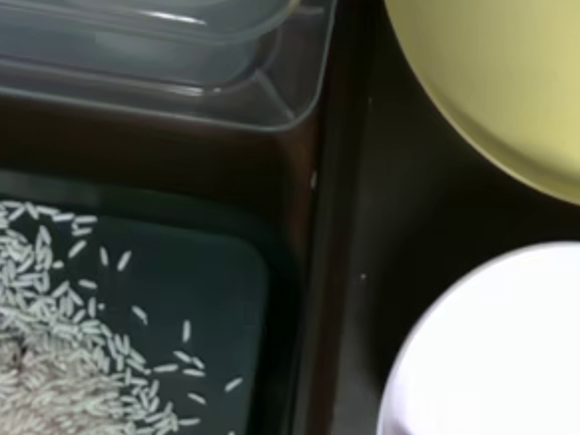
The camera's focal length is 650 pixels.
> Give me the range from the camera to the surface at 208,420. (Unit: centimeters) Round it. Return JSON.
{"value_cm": 23}
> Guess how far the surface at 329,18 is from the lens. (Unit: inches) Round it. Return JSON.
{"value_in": 9}
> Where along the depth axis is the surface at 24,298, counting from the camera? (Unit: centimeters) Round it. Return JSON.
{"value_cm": 23}
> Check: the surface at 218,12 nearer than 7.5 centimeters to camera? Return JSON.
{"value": false}
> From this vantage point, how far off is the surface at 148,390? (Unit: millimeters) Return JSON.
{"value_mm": 226}
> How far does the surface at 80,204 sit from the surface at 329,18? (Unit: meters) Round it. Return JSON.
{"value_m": 0.10}
